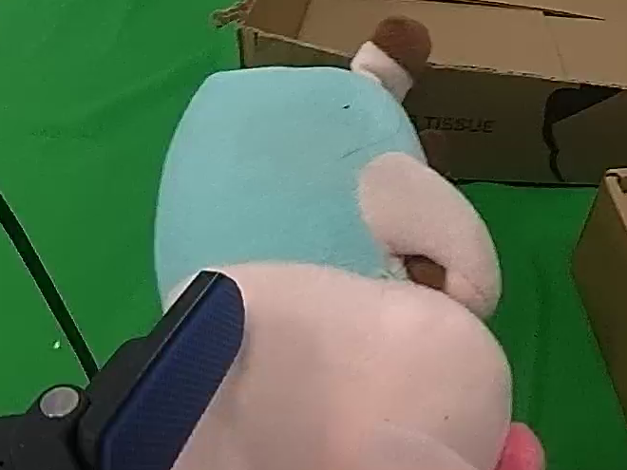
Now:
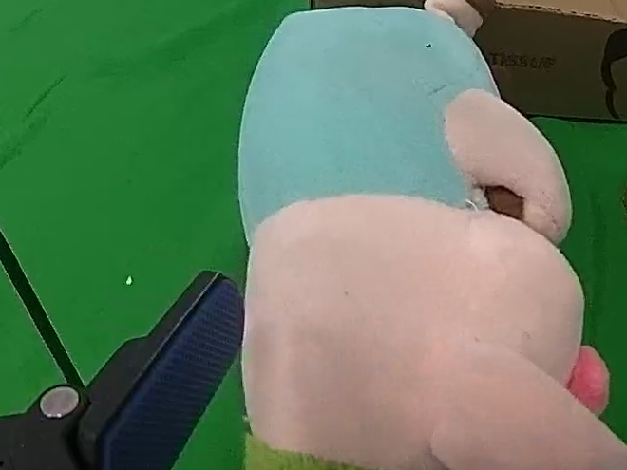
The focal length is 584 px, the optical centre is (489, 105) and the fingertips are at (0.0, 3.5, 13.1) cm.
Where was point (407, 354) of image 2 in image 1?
[312, 435]
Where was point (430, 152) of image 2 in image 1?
[343, 219]
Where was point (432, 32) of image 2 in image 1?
[352, 93]
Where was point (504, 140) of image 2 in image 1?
[425, 206]
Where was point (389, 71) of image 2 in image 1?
[304, 134]
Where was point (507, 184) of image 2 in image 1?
[427, 253]
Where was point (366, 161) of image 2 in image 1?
[276, 228]
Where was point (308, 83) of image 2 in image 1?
[224, 145]
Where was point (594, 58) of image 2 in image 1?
[534, 119]
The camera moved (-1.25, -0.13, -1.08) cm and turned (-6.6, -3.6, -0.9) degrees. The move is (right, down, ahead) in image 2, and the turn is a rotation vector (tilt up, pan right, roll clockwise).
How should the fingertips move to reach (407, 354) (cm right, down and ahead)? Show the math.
In image 1: (312, 435)
Lens distortion: too large to triangulate
Estimated depth ≈ 11.7 cm
Right of the camera ≈ -1.8 cm
Down from the camera ≈ 5.4 cm
Offset = (right, down, depth) - fingertips = (-1.8, 5.4, 11.7) - (0.0, 3.5, 13.1) = (-1.8, 1.9, -1.4) cm
Would the fingertips close on that exact spot? maybe
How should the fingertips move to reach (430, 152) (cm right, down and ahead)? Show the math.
In image 1: (343, 219)
Lens distortion: too large to triangulate
Estimated depth ≈ 15.2 cm
Right of the camera = (x - centre x) * depth / focal length = (430 - 489) * 15.2 / 584 = -1.5 cm
Down from the camera = (y - centre y) * depth / focal length = (152 - 105) * 15.2 / 584 = 1.2 cm
Offset = (right, down, depth) - fingertips = (-1.5, 1.2, 15.2) - (0.0, 3.5, 13.1) = (-1.5, -2.3, 2.1) cm
Would the fingertips close on that exact spot? no
